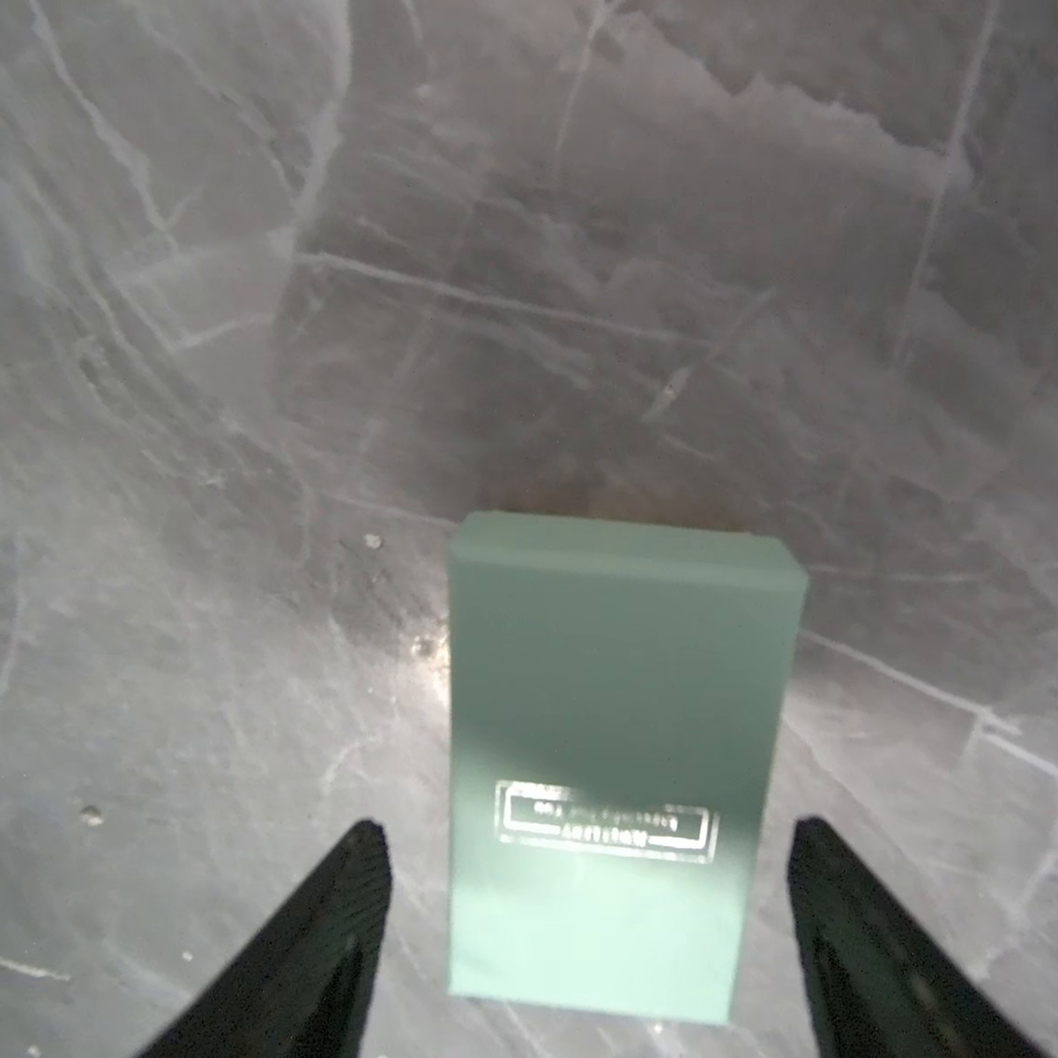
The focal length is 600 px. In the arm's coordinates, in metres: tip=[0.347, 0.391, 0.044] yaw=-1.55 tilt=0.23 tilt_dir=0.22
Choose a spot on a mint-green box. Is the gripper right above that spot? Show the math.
Mint-green box: pixel (614, 697)
Going straight down, the gripper lands at: (573, 857)
Gap right in the image ≈ 0.006 m
Gap up in the image ≈ 0.027 m
Image right, in the arm's axes = (cos(yaw), sin(yaw)) = (cos(-1.55), sin(-1.55)) = (0.021, -1.000)
Image up, in the arm's axes = (-sin(yaw), cos(yaw)) = (1.000, 0.021)
Move = gap right · image right + gap up · image up = 0.006 · (0.021, -1.000) + 0.027 · (1.000, 0.021) = (0.027, -0.005) m
New position = tip + move = (0.347, 0.391) + (0.027, -0.005) = (0.374, 0.386) m
Distance to move = √(0.027² + (-0.005)²) = 0.027 m
Lined up (within 0.02 m)? 0.027 ≥ 0.02, so no
